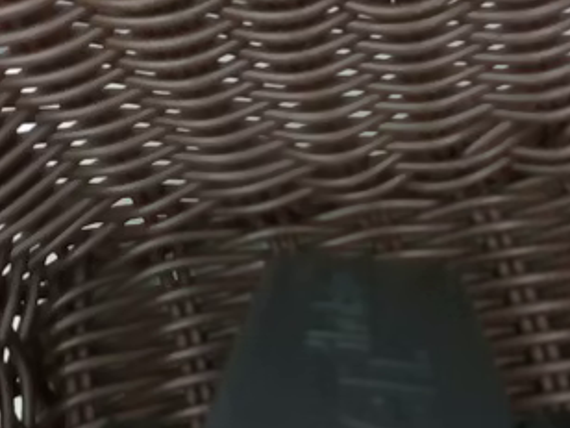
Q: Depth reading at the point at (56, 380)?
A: 9.3 inches
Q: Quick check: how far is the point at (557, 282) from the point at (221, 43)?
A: 3.3 inches
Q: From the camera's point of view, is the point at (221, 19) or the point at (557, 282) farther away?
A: The point at (557, 282)
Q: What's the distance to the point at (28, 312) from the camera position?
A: 9.3 inches
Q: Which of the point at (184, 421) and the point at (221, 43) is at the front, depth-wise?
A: The point at (221, 43)
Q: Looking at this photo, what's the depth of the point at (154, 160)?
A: 8.8 inches
